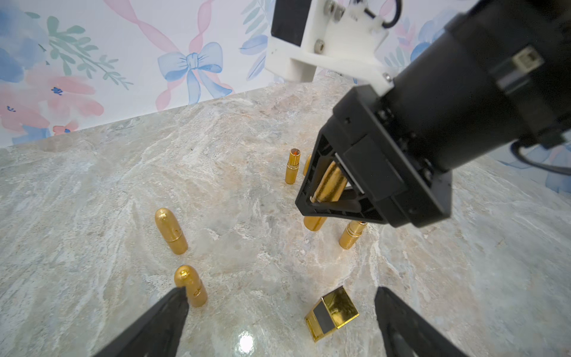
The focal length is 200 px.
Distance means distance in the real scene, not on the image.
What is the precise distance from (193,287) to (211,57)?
469 millimetres

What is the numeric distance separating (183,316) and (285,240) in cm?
19.4

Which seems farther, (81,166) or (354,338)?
(81,166)

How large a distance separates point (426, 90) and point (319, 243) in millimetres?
225

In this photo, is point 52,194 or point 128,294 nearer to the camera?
point 128,294

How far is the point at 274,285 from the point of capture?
0.24m

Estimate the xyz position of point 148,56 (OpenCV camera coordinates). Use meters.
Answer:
(-0.264, -0.231, 0.396)

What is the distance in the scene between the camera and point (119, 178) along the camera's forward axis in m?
0.32

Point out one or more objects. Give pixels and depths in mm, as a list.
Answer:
- small gold box (332,309): 159 mm

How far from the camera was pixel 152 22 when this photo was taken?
1.219 feet

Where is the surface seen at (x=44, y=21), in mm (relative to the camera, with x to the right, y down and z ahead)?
(-353, -223, 298)

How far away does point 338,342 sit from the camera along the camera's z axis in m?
0.21

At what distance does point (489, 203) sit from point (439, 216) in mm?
429

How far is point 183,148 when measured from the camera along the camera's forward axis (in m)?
0.37

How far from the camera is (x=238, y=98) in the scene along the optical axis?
1.683 ft

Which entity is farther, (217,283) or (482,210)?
(482,210)

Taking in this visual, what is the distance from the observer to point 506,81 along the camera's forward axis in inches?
2.82

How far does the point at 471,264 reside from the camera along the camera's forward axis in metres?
0.28
